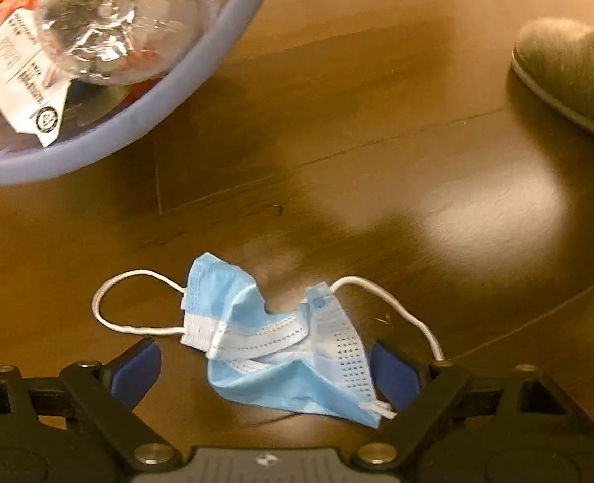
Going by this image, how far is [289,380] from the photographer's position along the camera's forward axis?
0.177m

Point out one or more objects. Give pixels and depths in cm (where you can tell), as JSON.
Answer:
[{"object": "printed carton", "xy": [21, 80], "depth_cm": 13.2}, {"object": "crumpled blue face mask", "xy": [276, 351]}, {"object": "basket", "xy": [72, 157], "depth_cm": 14.9}]

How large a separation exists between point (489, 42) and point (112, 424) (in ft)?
1.284

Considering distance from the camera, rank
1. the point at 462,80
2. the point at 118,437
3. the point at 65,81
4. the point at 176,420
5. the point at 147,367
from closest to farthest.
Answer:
the point at 118,437 < the point at 147,367 < the point at 65,81 < the point at 176,420 < the point at 462,80

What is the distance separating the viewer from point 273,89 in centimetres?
29.3

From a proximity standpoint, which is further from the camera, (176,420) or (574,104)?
(574,104)

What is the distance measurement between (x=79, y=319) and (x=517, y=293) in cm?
27.0

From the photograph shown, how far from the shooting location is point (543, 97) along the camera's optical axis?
25.4 centimetres

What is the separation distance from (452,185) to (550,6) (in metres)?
0.355

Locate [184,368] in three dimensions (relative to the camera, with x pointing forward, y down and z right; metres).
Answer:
(0.199, 0.071, -0.063)

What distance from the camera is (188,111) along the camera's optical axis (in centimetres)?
29.9

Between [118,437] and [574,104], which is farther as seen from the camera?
[574,104]

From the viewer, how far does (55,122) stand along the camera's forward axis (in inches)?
5.69

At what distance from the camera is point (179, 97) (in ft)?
0.515

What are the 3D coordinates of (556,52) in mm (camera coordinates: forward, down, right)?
(229, -156, 215)

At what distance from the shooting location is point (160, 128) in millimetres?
294

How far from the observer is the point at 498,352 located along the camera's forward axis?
0.588ft

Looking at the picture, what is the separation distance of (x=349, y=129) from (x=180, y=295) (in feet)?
0.524
